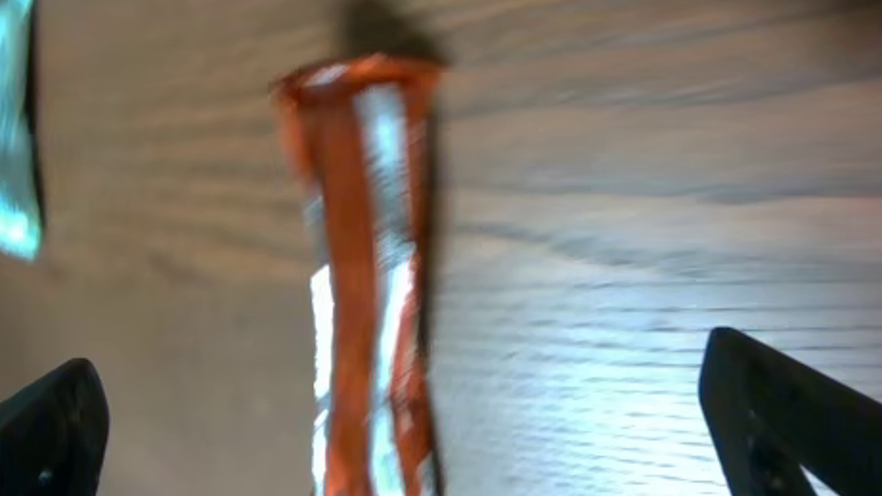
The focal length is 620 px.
Which ways, and how much each, should the gripper shift so its fingertips land on the orange-brown snack packet? A rough figure will do.

Left: 0.01 m, up: 0.02 m, forward: 0.10 m.

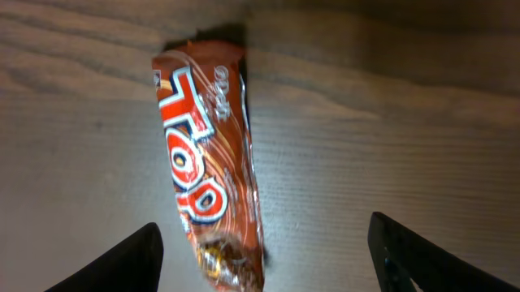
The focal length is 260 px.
Which ways, and how much each, should the gripper shift so its fingertips land on the orange wrapper? A rough figure will do.

Left: 0.03 m, up: 0.05 m, forward: 0.05 m.

